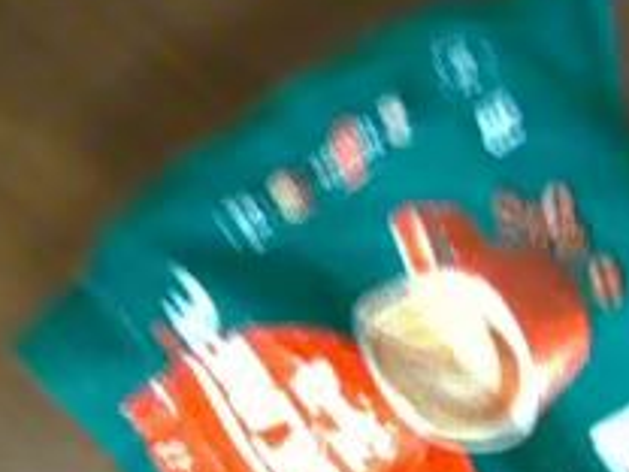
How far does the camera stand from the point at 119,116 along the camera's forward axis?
0.402 metres

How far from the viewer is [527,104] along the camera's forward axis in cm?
30.6

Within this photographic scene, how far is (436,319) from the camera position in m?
0.297

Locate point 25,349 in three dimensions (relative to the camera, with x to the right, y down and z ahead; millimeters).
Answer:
(-102, 40, 337)

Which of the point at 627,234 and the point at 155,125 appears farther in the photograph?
the point at 155,125

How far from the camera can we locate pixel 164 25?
0.410 metres

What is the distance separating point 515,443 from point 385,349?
1.81 inches

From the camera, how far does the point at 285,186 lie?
1.038 ft

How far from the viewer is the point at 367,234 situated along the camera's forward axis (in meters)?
0.308

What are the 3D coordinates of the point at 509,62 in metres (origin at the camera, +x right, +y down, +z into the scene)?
(0.060, -0.053, 0.313)

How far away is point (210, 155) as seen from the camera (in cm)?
32.7

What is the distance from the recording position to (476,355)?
292 millimetres

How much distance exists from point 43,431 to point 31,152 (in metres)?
0.115

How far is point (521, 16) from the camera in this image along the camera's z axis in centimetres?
32.8

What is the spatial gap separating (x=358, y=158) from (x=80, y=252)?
0.134 metres

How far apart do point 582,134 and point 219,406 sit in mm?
139

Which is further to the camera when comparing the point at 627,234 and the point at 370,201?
the point at 370,201

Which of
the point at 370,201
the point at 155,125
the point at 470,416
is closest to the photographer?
the point at 470,416

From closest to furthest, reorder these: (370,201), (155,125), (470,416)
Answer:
(470,416) → (370,201) → (155,125)

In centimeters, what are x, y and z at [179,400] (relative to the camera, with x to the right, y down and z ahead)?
(-4.6, 5.6, 32.6)

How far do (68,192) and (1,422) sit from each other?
9.5 cm

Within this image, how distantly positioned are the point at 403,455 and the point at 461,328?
0.139 ft
